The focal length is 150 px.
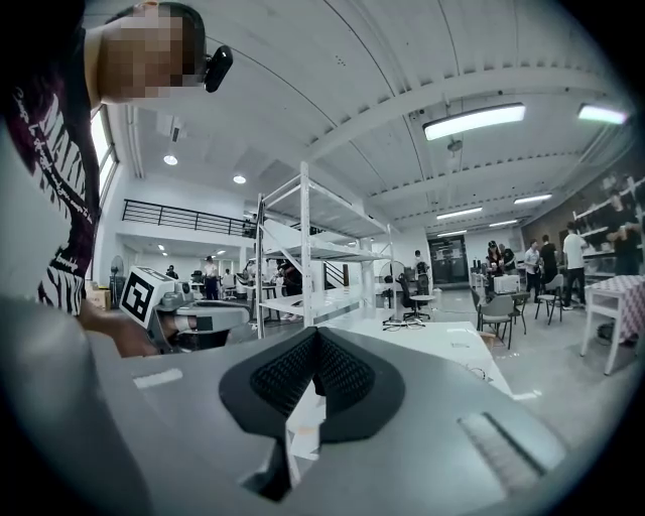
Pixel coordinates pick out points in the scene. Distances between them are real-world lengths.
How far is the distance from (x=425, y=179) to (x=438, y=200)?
1.250m

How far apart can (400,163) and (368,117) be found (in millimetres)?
1194

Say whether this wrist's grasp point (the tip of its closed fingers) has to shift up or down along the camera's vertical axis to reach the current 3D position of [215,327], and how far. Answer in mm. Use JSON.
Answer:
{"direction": "down", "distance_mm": 44}

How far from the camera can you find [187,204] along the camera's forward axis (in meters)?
4.647

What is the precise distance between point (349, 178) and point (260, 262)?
2.236 m

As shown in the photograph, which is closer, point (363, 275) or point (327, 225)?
point (327, 225)

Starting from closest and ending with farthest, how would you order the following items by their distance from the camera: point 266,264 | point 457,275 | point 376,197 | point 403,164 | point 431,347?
point 431,347, point 403,164, point 376,197, point 457,275, point 266,264

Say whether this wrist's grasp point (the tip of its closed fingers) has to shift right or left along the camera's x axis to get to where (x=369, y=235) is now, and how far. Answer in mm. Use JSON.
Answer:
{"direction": "right", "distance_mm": 823}

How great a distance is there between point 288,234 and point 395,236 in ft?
13.745

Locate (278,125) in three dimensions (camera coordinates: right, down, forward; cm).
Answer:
(-49.5, -149.0, 142.2)

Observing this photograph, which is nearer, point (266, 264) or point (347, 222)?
point (347, 222)

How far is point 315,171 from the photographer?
6.570 ft

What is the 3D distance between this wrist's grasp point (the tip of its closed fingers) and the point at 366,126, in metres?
1.885

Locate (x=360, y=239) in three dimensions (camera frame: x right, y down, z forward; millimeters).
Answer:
(723, -271, 2772)

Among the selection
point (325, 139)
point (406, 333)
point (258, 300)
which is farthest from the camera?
point (325, 139)

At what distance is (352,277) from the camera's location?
5660mm

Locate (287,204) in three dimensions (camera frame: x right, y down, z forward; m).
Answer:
(-0.293, -0.435, 1.276)

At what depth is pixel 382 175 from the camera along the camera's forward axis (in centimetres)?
248.7

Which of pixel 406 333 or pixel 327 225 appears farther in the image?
pixel 327 225

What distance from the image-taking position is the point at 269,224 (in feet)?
21.859

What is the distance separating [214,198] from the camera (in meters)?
5.418

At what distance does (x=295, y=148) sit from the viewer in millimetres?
1663

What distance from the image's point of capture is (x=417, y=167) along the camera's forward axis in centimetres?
216.7

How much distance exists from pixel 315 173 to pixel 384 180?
4.765ft

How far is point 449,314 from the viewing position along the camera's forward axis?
9.345 feet

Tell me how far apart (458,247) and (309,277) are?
235.46 inches

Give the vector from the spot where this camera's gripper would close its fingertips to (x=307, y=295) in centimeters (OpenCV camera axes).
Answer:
(-6.9, 18.3, 73.1)
